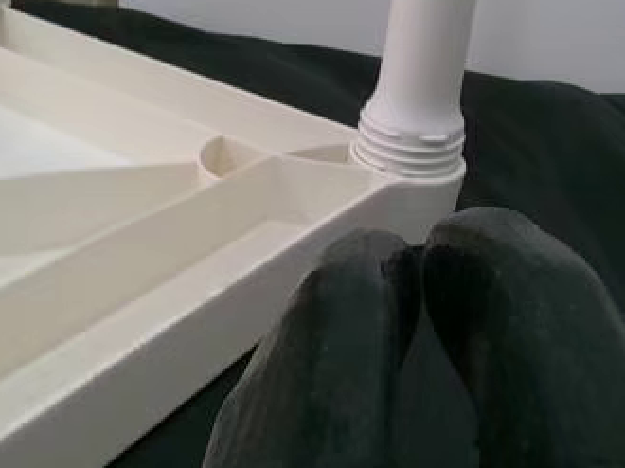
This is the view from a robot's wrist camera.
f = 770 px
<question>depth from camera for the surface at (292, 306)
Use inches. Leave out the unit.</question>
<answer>3.1</answer>
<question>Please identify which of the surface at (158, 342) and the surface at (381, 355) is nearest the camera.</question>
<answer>surface at (381, 355)</answer>
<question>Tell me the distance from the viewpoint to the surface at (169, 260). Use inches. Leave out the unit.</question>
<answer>11.1</answer>
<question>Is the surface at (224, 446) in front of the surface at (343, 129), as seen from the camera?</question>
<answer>Yes</answer>
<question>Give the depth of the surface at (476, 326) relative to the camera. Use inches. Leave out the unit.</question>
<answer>3.1</answer>
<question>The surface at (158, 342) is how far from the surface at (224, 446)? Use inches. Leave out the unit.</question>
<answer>5.6</answer>
